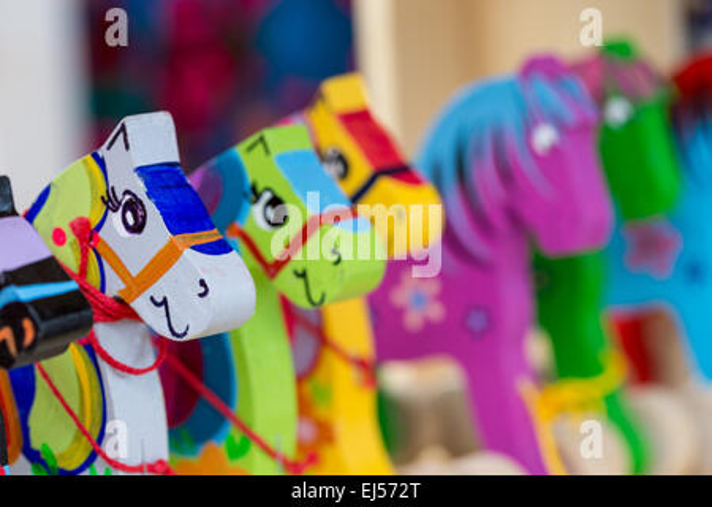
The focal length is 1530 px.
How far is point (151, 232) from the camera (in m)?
0.440
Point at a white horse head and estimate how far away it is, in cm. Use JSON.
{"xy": [149, 233], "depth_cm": 44.0}
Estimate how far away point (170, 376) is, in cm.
50.5
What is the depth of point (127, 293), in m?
0.449
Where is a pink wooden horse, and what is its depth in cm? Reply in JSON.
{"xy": [488, 244], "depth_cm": 60.3}
